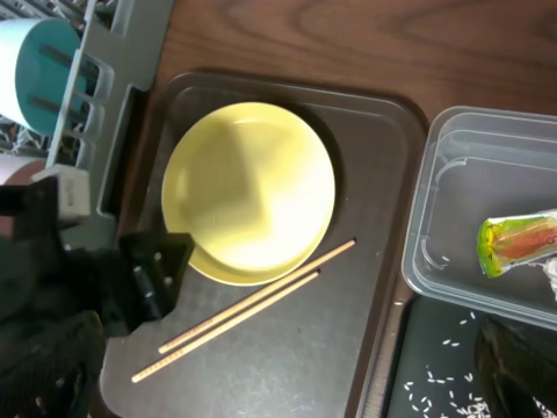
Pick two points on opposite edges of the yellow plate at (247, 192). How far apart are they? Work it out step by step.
Real span ≈ 18.7 cm
Edges: (200, 119), (298, 265)
Span in pixels = sqrt((298 - 200)^2 + (265 - 119)^2) = 176 px
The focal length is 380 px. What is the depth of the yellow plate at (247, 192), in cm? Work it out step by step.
Distance = focal length * real span / span in pixels = 380 * 18.7 / 176 = 40.4 cm
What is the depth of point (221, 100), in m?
0.423
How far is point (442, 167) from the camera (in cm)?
35.2
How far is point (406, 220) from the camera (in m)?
0.357
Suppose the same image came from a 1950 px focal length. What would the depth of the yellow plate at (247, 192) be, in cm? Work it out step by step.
Distance = focal length * real span / span in pixels = 1950 * 18.7 / 176 = 207.2 cm
